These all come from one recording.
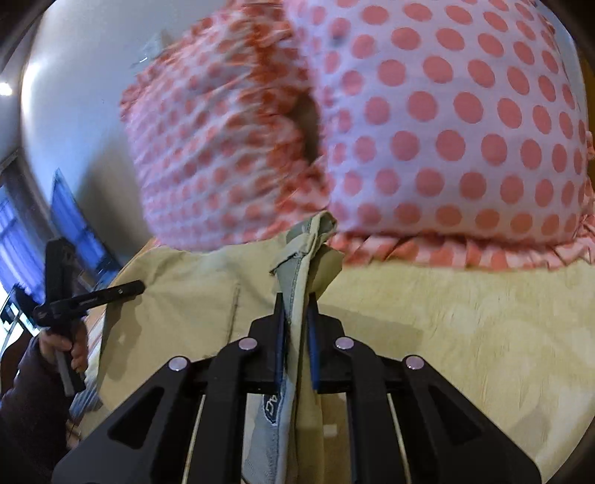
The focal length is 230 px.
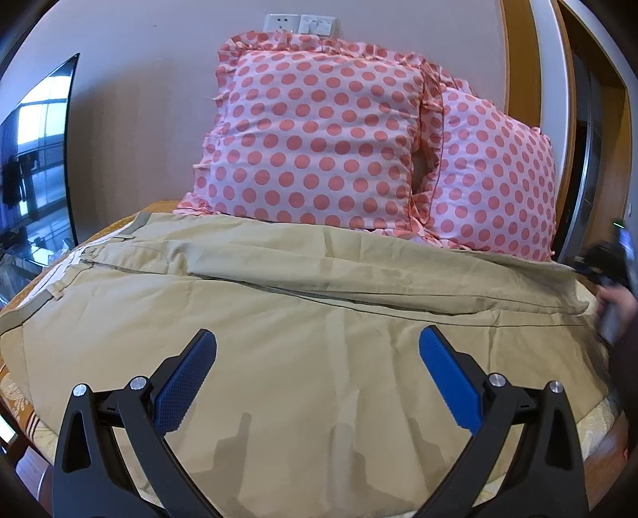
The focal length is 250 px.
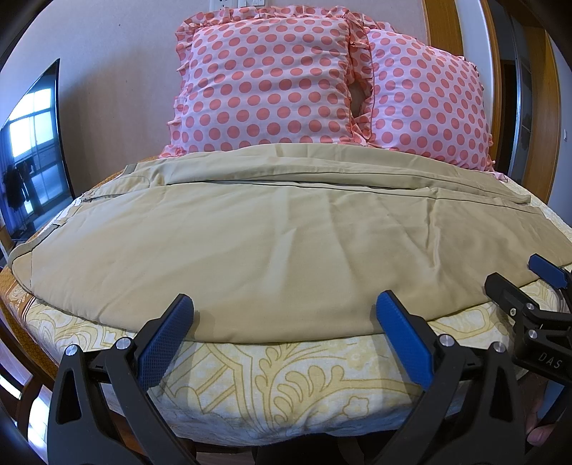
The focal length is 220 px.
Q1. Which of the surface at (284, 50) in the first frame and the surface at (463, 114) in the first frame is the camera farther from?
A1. surface at (284, 50) in the first frame

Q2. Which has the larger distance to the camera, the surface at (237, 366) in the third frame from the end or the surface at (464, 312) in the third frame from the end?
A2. surface at (464, 312) in the third frame from the end

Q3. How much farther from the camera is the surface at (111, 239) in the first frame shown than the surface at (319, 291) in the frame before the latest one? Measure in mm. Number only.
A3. 698

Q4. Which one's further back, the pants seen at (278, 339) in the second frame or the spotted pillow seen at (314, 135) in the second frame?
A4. spotted pillow

